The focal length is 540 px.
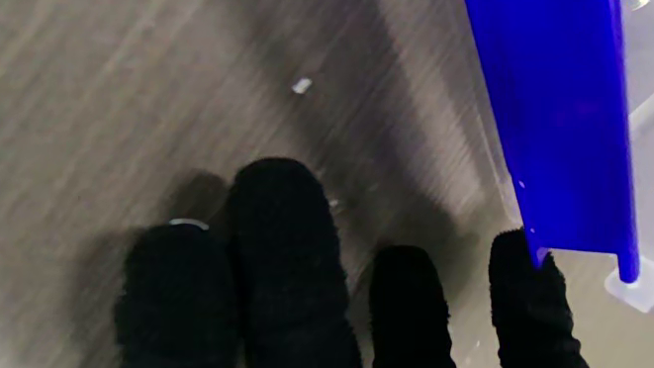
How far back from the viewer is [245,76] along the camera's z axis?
0.346ft

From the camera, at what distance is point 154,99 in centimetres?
9.9

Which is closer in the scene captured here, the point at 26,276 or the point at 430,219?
the point at 26,276

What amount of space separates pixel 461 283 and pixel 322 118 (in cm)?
7.3

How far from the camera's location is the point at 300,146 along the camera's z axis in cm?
11.6

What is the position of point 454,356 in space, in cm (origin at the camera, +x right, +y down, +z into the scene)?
(4.2, 5.6, 16.8)

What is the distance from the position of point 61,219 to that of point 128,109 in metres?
0.021

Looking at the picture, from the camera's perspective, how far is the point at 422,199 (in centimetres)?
13.9

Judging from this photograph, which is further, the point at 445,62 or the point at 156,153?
the point at 445,62

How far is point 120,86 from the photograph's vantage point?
9.5 cm

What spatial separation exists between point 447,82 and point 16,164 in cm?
8.9

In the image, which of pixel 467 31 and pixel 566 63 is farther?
pixel 467 31

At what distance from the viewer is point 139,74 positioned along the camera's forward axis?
9.6cm

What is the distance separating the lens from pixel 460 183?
0.474ft

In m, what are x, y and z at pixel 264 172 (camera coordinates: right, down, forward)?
(-0.011, -0.002, 0.101)

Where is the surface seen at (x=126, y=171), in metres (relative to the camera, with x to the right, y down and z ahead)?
(-0.033, -0.002, 0.100)

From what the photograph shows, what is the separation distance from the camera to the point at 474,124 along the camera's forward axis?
0.461 feet

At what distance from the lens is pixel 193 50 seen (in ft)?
0.327

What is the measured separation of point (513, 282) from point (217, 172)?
7.7cm

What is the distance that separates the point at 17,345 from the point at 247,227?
4.3 cm

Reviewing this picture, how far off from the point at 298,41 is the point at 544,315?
86 mm
